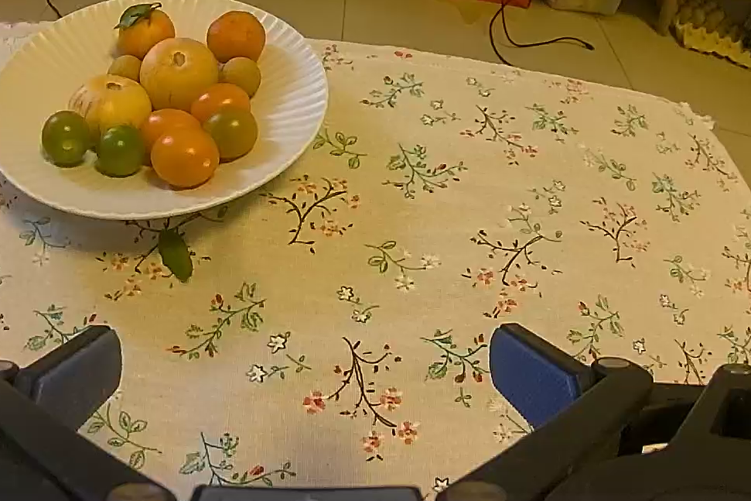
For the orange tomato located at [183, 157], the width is 3.4 centimetres.
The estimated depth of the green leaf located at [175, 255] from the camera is 30.3 centimetres.
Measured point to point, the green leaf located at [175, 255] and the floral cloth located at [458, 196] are 16.9 centimetres apart.
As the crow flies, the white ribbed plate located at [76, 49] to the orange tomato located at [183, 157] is 14.8 centimetres.
